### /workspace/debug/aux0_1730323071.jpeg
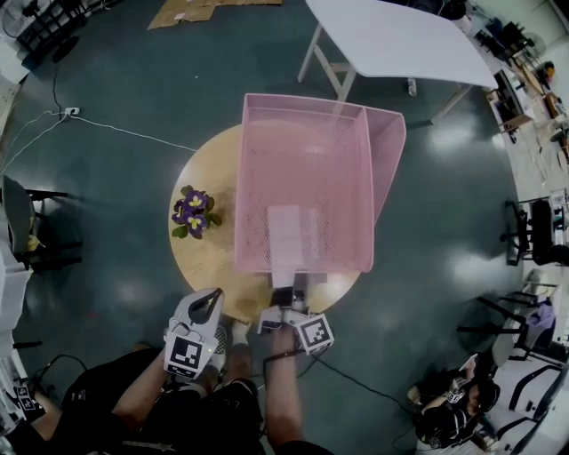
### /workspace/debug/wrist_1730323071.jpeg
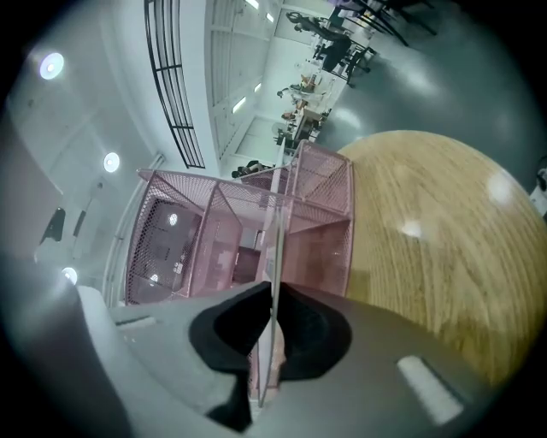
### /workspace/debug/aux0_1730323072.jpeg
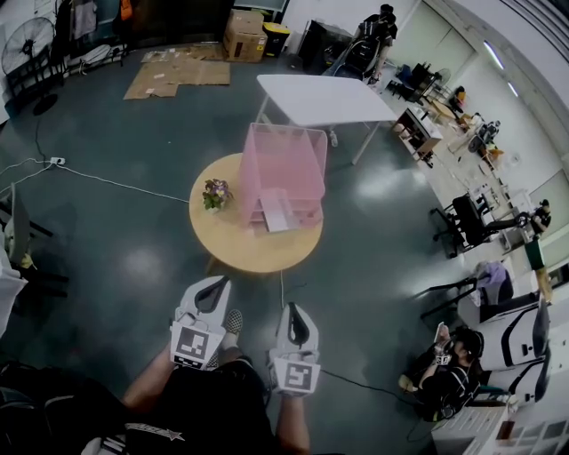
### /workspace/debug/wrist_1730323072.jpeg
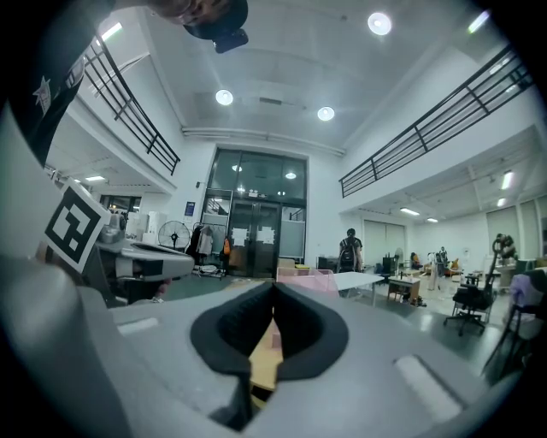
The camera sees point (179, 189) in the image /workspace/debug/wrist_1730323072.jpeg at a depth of 365 centimeters.
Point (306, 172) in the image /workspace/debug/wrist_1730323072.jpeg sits 472 centimeters from the camera.
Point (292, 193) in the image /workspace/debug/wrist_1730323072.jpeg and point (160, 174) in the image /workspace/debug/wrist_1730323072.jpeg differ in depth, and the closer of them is point (160, 174) in the image /workspace/debug/wrist_1730323072.jpeg.
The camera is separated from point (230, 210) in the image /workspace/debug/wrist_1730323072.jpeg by 402 centimeters.
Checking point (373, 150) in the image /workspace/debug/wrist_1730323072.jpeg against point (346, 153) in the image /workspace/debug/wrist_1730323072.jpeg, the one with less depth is point (373, 150) in the image /workspace/debug/wrist_1730323072.jpeg.
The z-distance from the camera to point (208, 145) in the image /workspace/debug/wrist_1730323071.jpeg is 288 centimeters.
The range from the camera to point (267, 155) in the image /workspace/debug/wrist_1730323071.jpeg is 493 centimeters.
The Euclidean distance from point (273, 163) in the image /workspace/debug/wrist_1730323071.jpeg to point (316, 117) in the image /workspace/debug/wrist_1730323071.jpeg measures 288 centimeters.
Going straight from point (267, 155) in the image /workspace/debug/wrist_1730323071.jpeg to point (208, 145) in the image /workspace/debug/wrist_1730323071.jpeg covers 260 centimeters.
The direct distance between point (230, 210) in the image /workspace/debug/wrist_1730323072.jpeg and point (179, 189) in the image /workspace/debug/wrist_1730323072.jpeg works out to 192 centimeters.
